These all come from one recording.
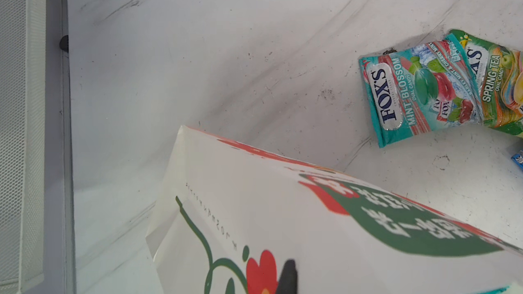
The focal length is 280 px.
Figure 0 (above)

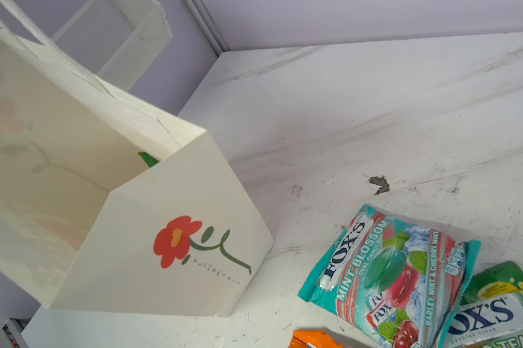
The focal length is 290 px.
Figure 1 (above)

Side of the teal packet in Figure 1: right.
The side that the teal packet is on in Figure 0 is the right.
